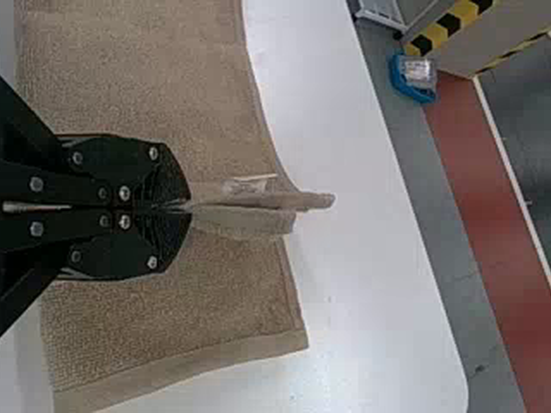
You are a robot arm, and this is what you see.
Q1. Let me check the distance from the spot at pixel (228, 18) to the spot at pixel (169, 59).
(A) 0.093 m (B) 0.051 m (C) 0.028 m (D) 0.016 m
A1. A

Q2. which of the spot at pixel (169, 59) and the spot at pixel (526, 126) does the camera see from farther away
(A) the spot at pixel (169, 59) (B) the spot at pixel (526, 126)
A2. B

Q3. Please report the distance between the lens and the spot at pixel (81, 128).
(A) 1.306 m (B) 0.283 m (C) 0.608 m
A3. B

